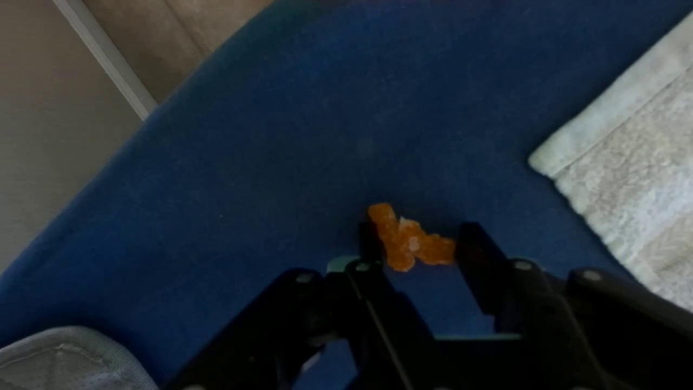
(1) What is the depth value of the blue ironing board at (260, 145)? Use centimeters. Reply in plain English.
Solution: The blue ironing board at (260, 145) sits 16.8 cm from the camera.
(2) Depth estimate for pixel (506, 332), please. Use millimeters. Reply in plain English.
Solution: In camera coordinates, pixel (506, 332) has a depth of 117 mm.
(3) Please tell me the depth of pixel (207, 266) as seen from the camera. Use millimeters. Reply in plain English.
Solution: Seen from the camera, pixel (207, 266) lies at a depth of 184 mm.
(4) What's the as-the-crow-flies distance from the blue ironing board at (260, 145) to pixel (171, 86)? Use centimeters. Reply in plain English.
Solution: From the blue ironing board at (260, 145) to pixel (171, 86) it is 100.3 cm.
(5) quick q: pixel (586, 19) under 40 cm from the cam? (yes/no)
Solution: yes
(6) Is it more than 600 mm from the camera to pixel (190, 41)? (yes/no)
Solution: yes
